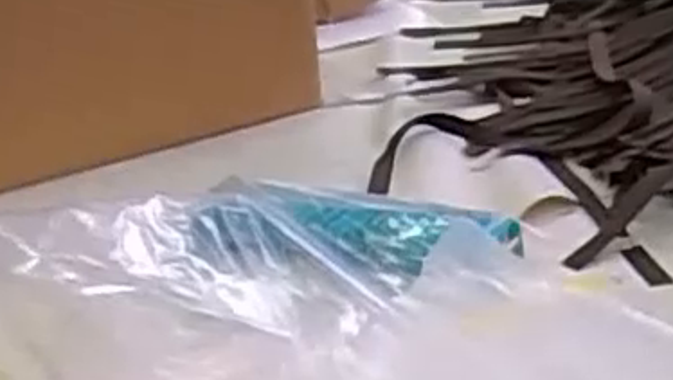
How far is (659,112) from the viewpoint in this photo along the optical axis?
875mm

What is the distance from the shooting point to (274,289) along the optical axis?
611 mm

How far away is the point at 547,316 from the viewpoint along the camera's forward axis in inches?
23.39

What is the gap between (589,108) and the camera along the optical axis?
959 mm

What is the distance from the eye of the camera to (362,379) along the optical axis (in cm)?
59.7

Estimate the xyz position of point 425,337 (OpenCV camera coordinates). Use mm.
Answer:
(46, 76, 613)

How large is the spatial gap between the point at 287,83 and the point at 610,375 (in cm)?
63.2

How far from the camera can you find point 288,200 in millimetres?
750

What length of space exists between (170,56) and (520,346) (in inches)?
24.79

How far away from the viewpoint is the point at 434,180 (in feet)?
3.017

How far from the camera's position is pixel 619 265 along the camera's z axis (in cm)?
73.5

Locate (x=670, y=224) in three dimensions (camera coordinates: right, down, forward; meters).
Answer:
(0.221, 0.023, 0.780)

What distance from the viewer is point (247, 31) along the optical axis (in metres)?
1.135

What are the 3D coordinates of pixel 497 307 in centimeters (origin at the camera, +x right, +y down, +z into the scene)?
(8.3, 6.0, 61.0)
